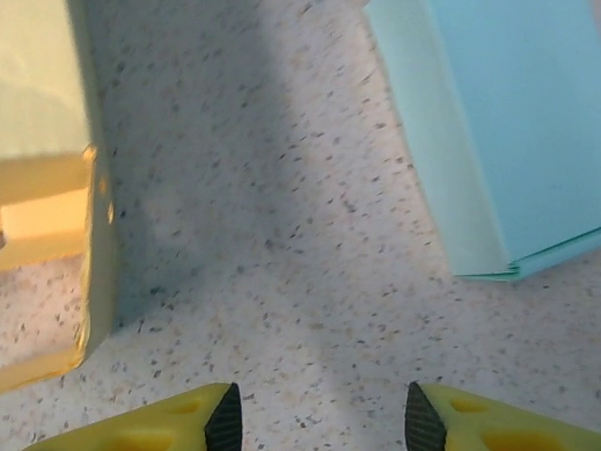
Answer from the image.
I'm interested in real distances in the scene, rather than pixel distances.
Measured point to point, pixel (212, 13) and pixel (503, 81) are 14 cm apart.
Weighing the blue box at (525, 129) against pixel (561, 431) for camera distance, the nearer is pixel (561, 431).
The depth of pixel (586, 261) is 26 cm.
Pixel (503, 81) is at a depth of 21 cm.
